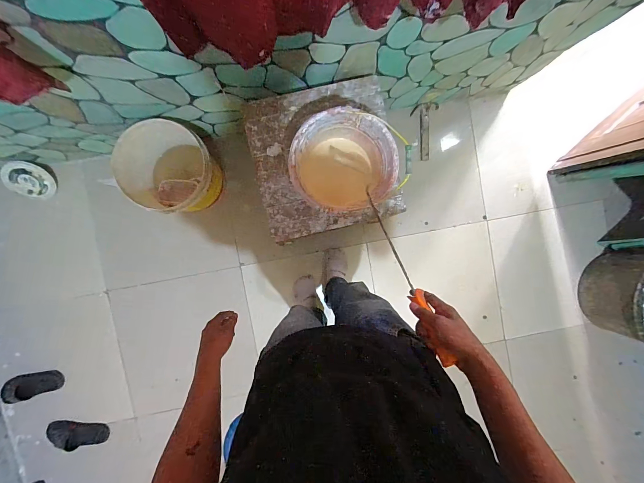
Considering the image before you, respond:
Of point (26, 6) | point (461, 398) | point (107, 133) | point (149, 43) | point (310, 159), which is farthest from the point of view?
point (107, 133)

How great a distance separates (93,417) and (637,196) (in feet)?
9.51

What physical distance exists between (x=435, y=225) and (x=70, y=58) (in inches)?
55.92

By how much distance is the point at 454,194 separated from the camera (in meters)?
1.46

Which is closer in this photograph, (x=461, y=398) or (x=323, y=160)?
(x=461, y=398)

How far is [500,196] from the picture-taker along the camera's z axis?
1.45 metres

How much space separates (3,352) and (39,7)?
161.4cm

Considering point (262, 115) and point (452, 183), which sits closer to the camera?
point (262, 115)

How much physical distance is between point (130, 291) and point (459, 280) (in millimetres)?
1600

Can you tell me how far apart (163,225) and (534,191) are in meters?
1.77

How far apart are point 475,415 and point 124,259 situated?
4.976ft

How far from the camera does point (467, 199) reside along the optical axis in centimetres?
146.6

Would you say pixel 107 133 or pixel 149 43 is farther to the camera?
pixel 107 133

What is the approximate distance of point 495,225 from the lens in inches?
57.53

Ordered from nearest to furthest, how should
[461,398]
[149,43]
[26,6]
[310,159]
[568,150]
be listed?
[461,398], [26,6], [149,43], [310,159], [568,150]

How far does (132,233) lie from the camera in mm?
1413

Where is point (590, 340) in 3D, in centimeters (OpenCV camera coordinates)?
(138.2, 51.3, 156.2)

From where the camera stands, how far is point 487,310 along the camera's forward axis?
59.55 inches

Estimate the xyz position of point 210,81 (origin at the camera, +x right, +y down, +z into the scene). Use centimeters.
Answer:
(-33.2, -47.5, 90.2)

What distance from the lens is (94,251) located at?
1412mm

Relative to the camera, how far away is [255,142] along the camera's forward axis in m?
0.95

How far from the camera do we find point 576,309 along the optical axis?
1.53 meters

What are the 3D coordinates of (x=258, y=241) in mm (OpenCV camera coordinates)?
(-304, -1, 1435)
